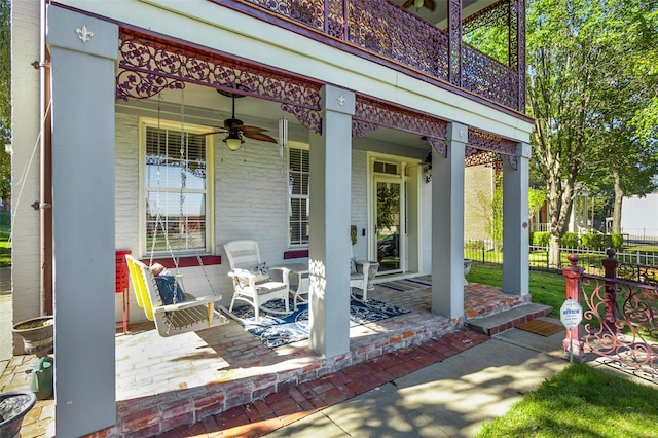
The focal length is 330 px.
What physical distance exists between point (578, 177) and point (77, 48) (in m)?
14.4

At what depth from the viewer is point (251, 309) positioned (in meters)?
5.07

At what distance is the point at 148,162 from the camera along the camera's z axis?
475 cm

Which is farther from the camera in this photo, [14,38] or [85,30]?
[14,38]

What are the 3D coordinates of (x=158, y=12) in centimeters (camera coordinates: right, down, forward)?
(-129, -157, 250)

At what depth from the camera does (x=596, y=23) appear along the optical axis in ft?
28.8

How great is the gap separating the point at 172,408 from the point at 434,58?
4952 mm

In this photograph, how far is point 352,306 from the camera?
17.2 feet

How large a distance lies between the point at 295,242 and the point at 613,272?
472 centimetres

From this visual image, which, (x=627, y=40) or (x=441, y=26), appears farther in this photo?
(x=627, y=40)

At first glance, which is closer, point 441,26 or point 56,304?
point 56,304

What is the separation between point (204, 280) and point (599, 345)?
5408 millimetres

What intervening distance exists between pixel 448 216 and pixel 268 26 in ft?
10.6

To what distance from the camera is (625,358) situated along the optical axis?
3662 millimetres

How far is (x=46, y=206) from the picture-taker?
3.40 meters

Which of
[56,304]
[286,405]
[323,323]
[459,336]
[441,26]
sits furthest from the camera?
[441,26]

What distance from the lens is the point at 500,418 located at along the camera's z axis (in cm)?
269

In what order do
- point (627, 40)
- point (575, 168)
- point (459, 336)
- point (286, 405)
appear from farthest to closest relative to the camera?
1. point (575, 168)
2. point (627, 40)
3. point (459, 336)
4. point (286, 405)

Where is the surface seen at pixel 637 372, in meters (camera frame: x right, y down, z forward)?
(3.20, 1.59, 3.40)

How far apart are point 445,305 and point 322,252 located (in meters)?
2.33

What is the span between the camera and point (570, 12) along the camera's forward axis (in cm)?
930

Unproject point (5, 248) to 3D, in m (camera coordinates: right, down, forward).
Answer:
(-8.28, 0.75, 8.41)

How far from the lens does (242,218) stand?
545 centimetres
